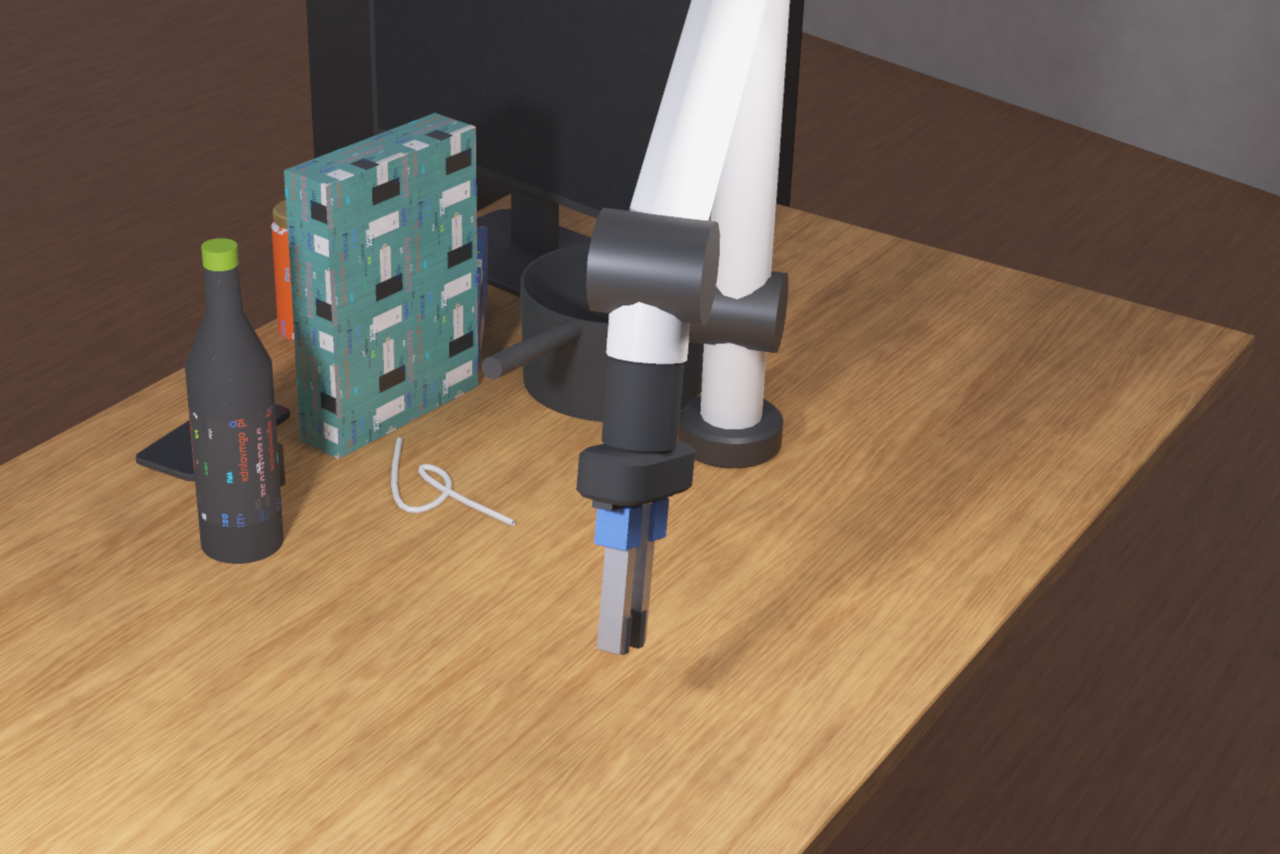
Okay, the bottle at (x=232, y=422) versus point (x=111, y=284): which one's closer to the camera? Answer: the bottle at (x=232, y=422)
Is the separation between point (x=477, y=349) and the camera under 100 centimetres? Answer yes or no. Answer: no
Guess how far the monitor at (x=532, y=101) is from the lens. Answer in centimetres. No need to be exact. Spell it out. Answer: two hundred thirty-five centimetres
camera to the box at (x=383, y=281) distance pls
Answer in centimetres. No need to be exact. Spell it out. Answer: two hundred centimetres
